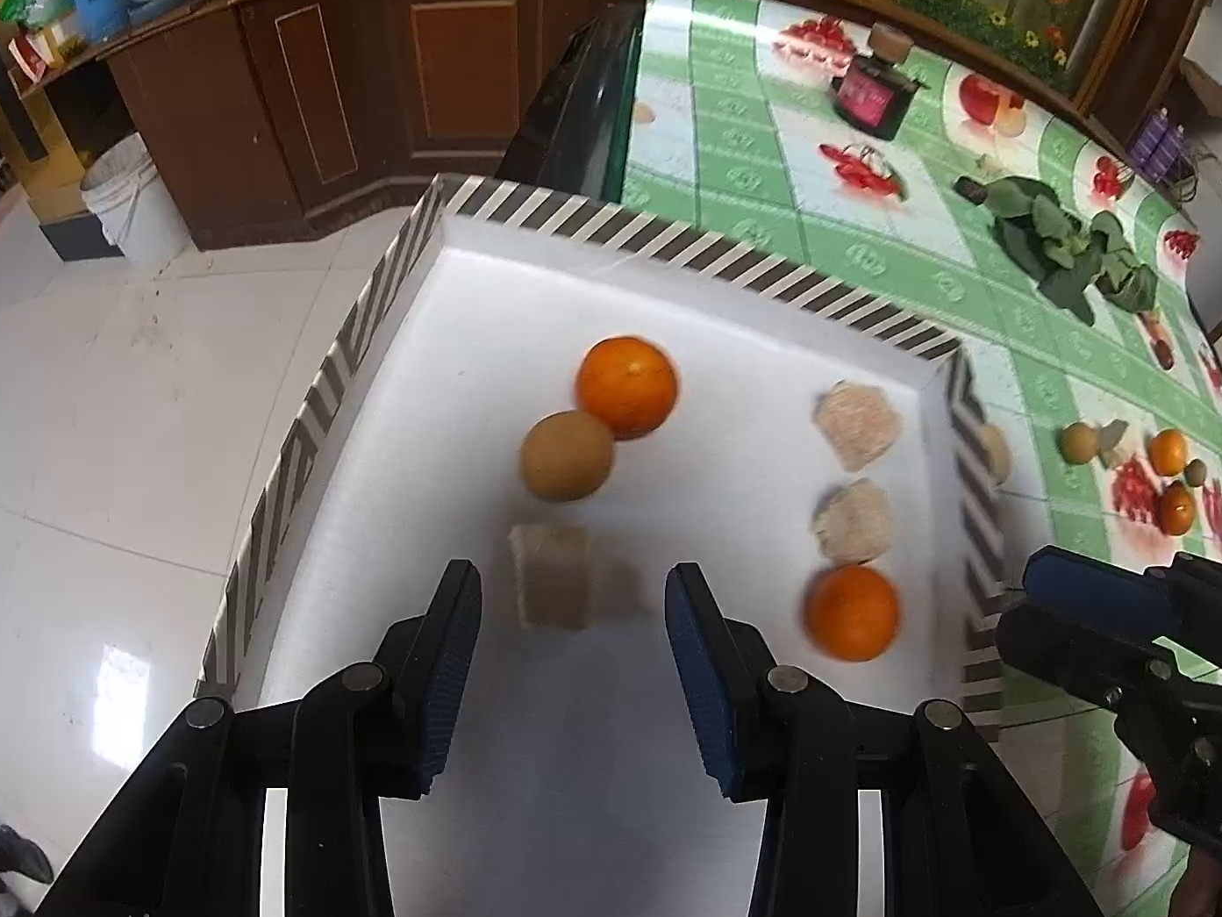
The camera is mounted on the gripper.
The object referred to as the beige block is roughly 27 mm long.
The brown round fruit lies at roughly 152 mm from the camera.
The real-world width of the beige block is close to 19 mm.
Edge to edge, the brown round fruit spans 28 mm.
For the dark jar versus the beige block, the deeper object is the dark jar.
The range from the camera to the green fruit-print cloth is 298 mm.
